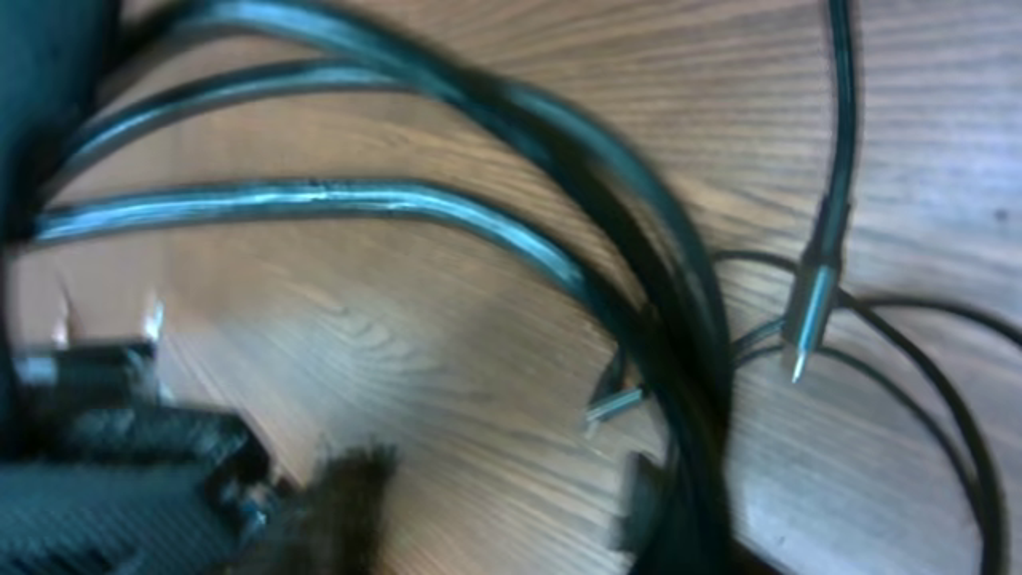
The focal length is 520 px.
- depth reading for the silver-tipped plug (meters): 0.226
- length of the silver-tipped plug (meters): 0.049
